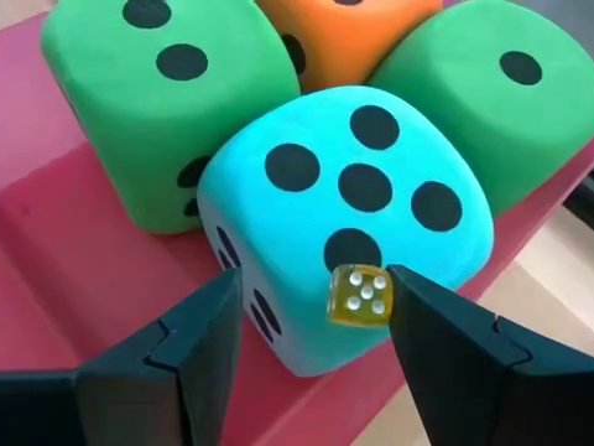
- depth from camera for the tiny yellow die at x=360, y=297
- That's 100 mm.
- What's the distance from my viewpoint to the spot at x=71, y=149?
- Estimated at 203 mm.
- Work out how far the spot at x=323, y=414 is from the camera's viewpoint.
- Estimated at 173 mm.
